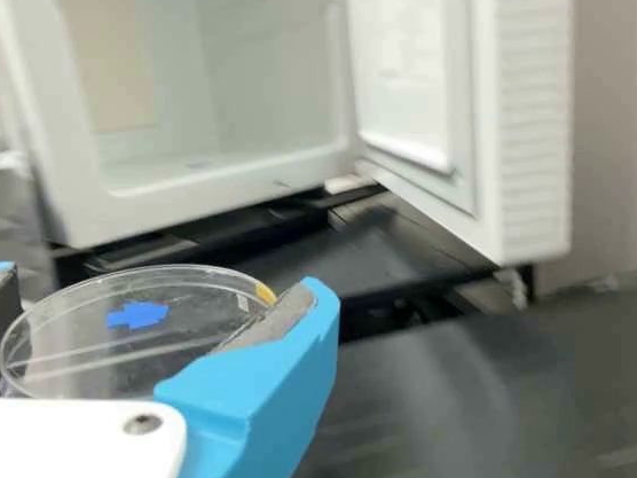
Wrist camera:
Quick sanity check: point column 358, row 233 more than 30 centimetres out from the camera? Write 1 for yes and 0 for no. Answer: 1
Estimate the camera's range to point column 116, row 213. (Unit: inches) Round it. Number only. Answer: 16
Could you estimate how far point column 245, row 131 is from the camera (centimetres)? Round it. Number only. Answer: 71
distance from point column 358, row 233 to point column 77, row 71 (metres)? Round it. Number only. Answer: 0.27
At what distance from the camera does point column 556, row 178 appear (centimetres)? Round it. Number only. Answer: 26
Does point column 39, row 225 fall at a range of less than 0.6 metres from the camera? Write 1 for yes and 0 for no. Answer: 1
